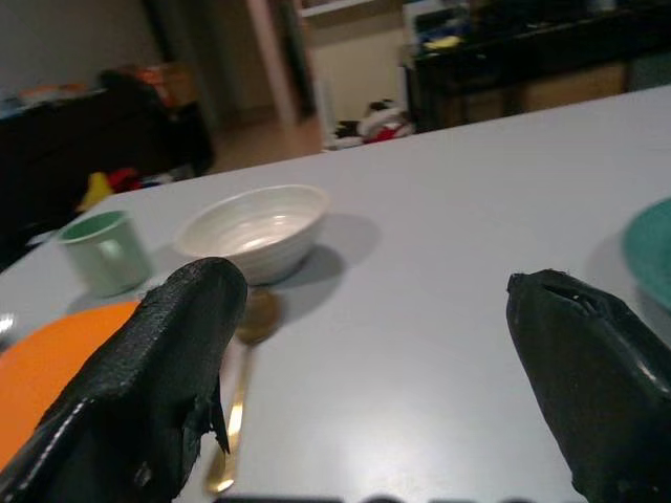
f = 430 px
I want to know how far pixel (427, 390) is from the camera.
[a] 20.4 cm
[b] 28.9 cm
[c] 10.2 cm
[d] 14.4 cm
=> b
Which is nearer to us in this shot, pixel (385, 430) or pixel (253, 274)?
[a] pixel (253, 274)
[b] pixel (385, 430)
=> b
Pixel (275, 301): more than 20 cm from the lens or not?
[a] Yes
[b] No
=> a
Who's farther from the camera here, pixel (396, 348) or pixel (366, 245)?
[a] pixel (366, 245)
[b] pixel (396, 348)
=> a
